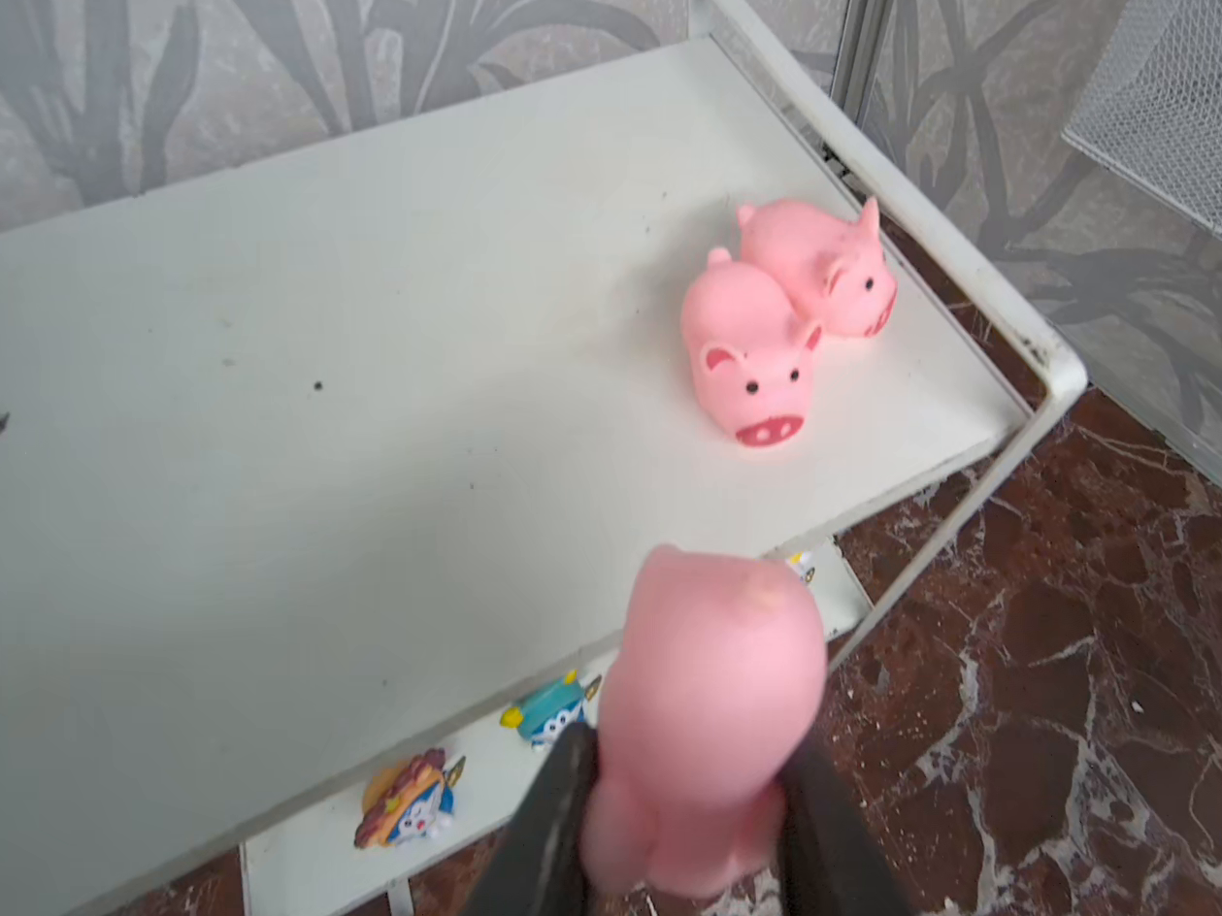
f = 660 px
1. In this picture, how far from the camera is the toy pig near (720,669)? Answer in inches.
3.0 in
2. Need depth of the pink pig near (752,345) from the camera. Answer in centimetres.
16.1 cm
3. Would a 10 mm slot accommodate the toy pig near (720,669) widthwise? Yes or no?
no
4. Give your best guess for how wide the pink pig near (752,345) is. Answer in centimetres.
3.8 cm
